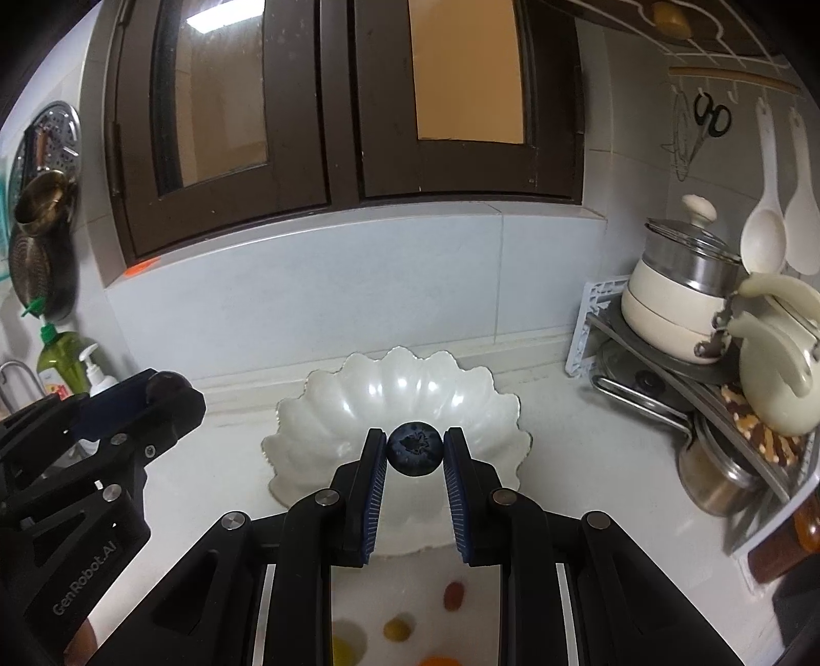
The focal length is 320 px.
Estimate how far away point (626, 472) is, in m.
0.32
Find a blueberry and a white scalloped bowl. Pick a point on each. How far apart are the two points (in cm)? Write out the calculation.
Blueberry: pixel (414, 444), depth ≈ 11.3 cm
White scalloped bowl: pixel (326, 424), depth ≈ 39.3 cm
Gap in the image plane ≈ 12.9 cm
Depth gap = 39.3 − 11.3 = 28.0 cm
Total distance = √(gap in the image plane² + depth gap²) = √(12.9² + 28.0²) = 30.8 cm
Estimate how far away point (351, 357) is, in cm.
42.7
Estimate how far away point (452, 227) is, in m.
0.37
